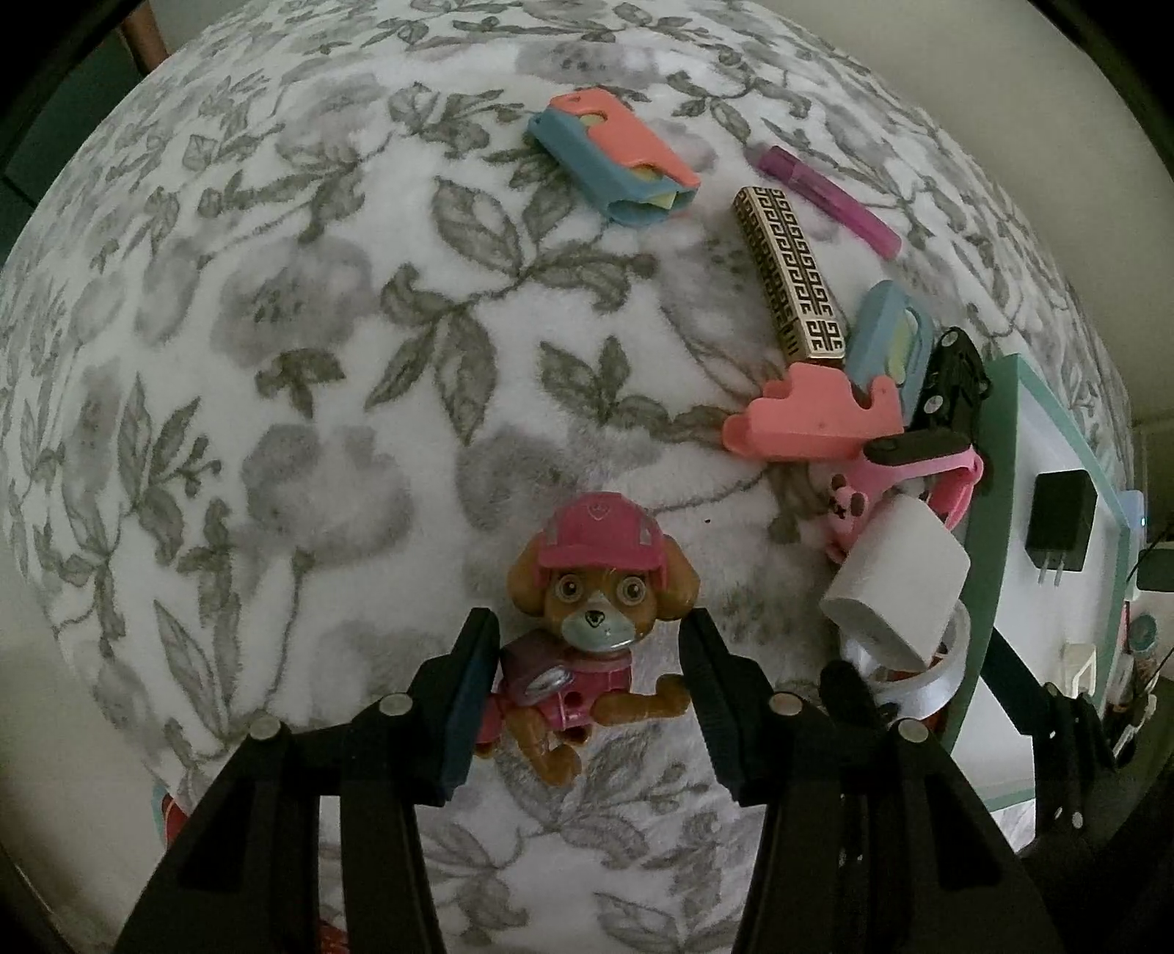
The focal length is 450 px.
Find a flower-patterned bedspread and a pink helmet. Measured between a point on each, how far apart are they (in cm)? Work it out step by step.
Flower-patterned bedspread: at (320, 332), depth ~ 12.8 cm
Pink helmet: at (596, 528), depth ~ 10.4 cm
Gap in the image plane ~ 11.4 cm
Depth gap = 12.8 - 10.4 = 2.4 cm
Total distance = sqrt(gap in the image plane**2 + depth gap**2) = sqrt(11.4**2 + 2.4**2) = 11.6 cm
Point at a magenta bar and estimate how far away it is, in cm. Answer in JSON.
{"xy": [776, 160], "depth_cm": 15.0}
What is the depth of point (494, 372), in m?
0.135
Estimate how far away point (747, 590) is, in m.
0.141
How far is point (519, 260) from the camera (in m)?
0.139
